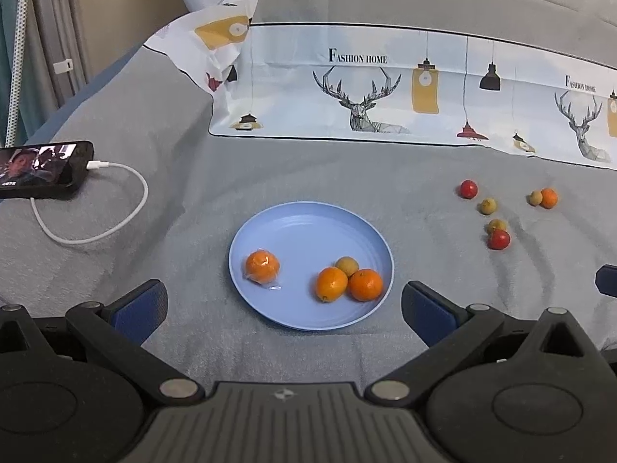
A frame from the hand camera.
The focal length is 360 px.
Treating the image as a 2D array with row 0 at the bottom, is the small yellow fruit at (347, 265) in a higher-numbered row than the phone? -> no
If this photo were rotated 90 degrees clockwise, would the red tomato at (468, 190) be above or below the phone? -> below
If the camera pans left, does the phone leave the frame earlier or later than whatever is at the centre right now? -> later
Would a robot that believes the small yellow fruit at (347, 265) is further left than the red tomato at (468, 190) in this view be mistaken? -> no
Pulling a blind down over this picture from the top, which disappears first: the phone or the small yellow fruit at (347, 265)? -> the phone
